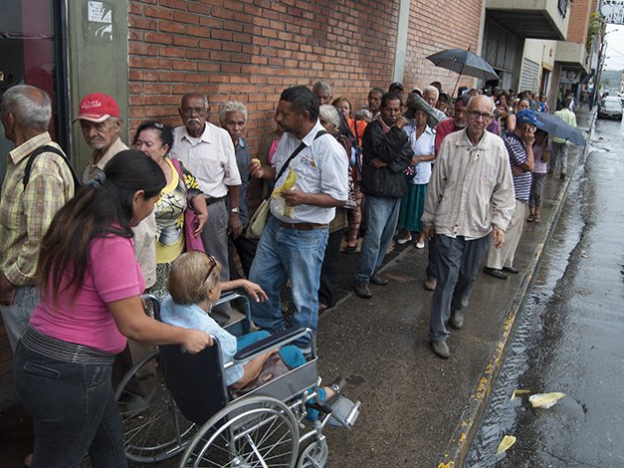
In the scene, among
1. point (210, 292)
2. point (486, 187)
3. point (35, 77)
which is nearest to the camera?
point (210, 292)

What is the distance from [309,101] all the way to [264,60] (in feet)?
6.96

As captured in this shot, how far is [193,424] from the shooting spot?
10.5 feet

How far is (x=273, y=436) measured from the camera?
3.35 metres

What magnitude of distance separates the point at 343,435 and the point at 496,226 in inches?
81.8

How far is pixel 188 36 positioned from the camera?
4517mm

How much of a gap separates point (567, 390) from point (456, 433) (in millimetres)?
1378

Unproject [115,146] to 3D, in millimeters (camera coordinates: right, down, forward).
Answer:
(-1145, -509, 3328)

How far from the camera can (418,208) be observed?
712 cm

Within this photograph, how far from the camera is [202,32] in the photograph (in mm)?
4664

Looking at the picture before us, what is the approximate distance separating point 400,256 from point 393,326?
215 cm

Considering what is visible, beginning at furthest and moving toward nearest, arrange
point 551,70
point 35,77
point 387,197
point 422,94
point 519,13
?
point 551,70, point 519,13, point 422,94, point 387,197, point 35,77

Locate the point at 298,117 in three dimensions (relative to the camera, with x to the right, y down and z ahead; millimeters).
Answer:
(-90, -754, 3686)

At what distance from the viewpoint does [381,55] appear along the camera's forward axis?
8242mm

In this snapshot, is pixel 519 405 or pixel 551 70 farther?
pixel 551 70

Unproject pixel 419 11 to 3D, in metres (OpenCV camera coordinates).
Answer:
(1.80, -3.73, 9.46)

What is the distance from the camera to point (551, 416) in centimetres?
402

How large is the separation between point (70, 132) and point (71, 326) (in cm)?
210

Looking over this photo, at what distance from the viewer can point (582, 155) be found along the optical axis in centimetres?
1970

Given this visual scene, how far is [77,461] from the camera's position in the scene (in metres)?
2.23

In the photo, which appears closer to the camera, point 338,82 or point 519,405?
point 519,405

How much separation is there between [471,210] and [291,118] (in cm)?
166

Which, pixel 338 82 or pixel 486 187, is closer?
pixel 486 187
